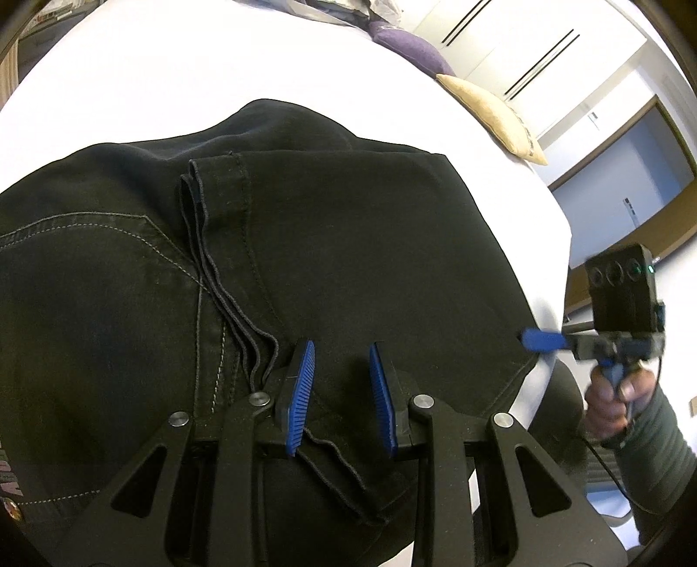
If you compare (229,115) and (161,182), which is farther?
(229,115)

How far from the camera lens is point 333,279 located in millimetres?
134

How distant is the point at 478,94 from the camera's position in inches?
26.81

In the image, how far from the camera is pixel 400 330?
0.460 ft

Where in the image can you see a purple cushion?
[414,48]

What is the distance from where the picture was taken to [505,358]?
0.165 m

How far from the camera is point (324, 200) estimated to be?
0.145 meters

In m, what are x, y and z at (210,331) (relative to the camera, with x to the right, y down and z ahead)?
(-0.056, 0.019, 0.104)

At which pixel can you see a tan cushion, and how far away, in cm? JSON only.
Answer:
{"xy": [492, 114], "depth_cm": 66.5}

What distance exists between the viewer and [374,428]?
0.112 metres

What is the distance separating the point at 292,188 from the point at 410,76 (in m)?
0.665

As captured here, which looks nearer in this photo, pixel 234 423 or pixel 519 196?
pixel 234 423

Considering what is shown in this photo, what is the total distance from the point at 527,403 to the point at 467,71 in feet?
8.959

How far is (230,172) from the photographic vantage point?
114 millimetres

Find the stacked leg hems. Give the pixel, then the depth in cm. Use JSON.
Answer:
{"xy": [209, 210], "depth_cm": 10.6}

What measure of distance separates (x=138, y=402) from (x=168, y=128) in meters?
0.168

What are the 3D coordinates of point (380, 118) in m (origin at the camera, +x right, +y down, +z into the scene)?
(0.048, -0.207, 0.282)

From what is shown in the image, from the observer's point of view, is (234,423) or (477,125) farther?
(477,125)

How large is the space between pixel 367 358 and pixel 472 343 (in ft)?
0.268

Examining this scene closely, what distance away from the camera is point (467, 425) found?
67mm

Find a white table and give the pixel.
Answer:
(174, 66)
